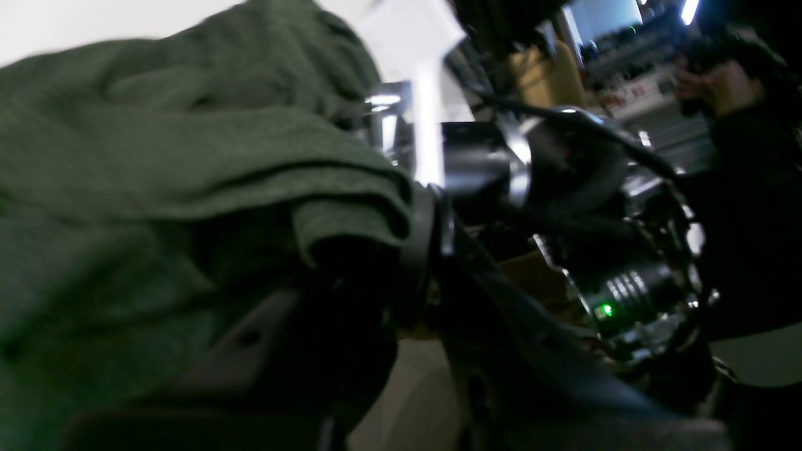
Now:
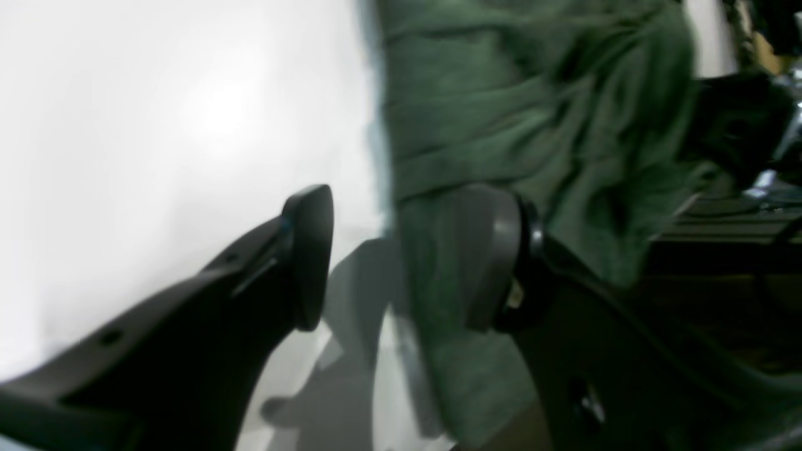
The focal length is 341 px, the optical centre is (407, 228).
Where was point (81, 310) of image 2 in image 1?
out of view
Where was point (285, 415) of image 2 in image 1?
out of view
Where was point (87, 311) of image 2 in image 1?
out of view
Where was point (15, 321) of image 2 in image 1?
out of view
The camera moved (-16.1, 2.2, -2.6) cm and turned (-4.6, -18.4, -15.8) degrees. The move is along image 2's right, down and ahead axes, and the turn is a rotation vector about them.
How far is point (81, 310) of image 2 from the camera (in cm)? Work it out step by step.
In image 1: out of view, so can't triangulate
Estimated depth ≈ 9.8 cm
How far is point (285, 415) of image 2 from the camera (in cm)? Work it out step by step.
In image 1: out of view, so can't triangulate
Estimated depth ≈ 13.1 cm
